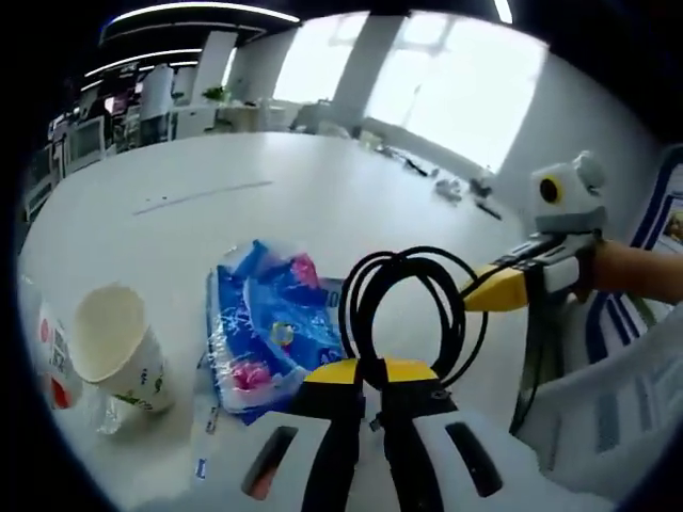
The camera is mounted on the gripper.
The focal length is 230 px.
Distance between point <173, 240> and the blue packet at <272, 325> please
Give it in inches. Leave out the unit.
8
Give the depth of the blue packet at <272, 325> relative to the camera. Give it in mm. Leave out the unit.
155
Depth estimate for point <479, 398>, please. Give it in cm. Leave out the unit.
19
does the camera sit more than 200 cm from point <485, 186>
no
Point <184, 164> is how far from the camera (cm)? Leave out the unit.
39
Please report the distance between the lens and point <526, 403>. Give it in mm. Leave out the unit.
179
